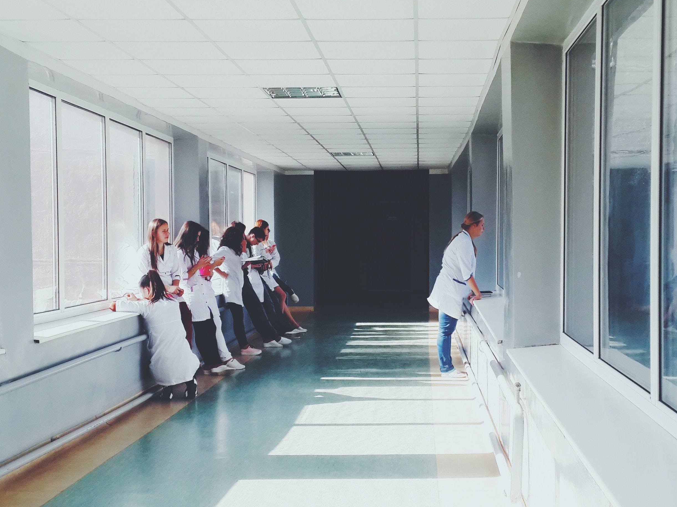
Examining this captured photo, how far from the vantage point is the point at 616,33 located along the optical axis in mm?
2564

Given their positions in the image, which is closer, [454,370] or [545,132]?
[545,132]

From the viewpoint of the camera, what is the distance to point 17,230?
13.3 ft

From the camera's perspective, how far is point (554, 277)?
3535 mm

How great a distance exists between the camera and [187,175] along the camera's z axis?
7.31 meters

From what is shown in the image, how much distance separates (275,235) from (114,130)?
5923 millimetres

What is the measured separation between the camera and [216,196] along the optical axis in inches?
354

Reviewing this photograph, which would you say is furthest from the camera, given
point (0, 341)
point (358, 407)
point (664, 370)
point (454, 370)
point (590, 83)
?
point (454, 370)

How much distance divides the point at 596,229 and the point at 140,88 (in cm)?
403

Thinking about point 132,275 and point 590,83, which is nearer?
point 590,83

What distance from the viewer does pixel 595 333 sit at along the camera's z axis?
9.06 feet

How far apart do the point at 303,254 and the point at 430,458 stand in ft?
27.9

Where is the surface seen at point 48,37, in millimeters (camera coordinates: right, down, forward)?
(-1819, -1370, 3980)

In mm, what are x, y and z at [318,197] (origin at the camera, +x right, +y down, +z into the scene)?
(-395, -1183, 12770)

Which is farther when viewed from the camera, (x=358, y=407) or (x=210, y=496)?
(x=358, y=407)

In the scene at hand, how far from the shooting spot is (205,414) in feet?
16.6

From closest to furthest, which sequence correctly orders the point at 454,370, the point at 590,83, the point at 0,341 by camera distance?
1. the point at 590,83
2. the point at 0,341
3. the point at 454,370

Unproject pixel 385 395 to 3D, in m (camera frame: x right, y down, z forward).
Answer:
(0.44, 1.30, 5.50)

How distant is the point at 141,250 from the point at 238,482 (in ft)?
8.06

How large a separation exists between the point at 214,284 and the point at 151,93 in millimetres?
3311

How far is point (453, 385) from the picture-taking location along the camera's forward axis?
5.84 m

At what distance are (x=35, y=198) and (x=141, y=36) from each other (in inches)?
64.9

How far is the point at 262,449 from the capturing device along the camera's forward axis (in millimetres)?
4171
